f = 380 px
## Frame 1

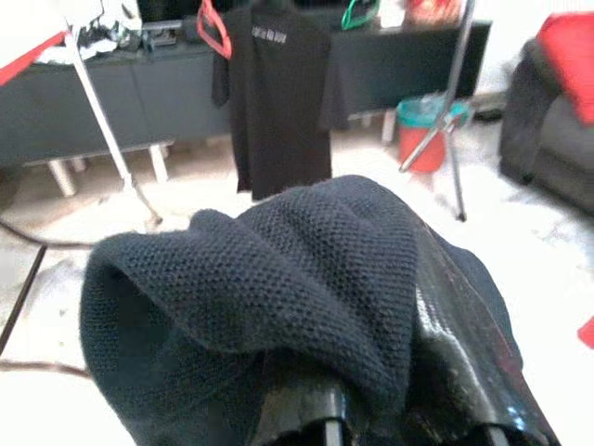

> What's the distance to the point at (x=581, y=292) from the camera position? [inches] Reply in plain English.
Roughly 40.8 inches.
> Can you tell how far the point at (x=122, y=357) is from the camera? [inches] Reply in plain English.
Estimated at 3.2 inches.
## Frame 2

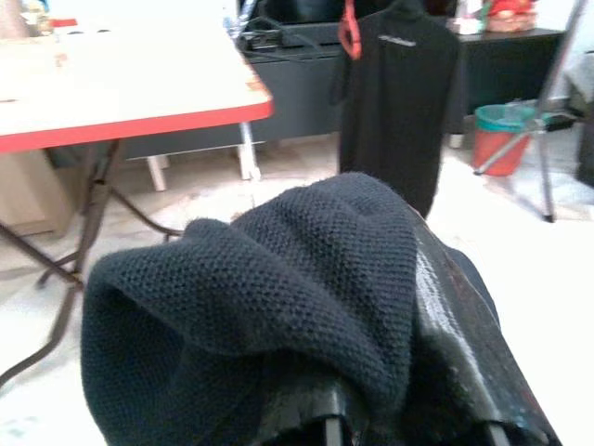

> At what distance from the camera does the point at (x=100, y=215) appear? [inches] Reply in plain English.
30.9 inches from the camera.
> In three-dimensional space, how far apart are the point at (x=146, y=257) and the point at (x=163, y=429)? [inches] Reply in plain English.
Close to 1.5 inches.
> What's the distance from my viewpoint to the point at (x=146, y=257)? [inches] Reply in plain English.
2.4 inches or so.
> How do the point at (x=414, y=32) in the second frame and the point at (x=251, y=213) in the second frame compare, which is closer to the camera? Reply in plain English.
The point at (x=251, y=213) in the second frame, I think.
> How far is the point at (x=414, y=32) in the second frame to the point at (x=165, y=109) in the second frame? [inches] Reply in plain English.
It comes to 32.9 inches.
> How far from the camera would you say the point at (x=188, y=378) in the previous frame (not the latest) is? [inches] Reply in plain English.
Depth: 3.0 inches.
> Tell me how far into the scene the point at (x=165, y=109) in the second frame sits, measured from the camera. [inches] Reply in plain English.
It's about 17.2 inches away.
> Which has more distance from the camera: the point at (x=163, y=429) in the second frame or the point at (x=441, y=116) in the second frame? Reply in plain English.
Farther: the point at (x=441, y=116) in the second frame
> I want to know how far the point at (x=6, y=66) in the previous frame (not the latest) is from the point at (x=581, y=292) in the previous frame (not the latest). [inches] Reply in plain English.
roughly 56.3 inches
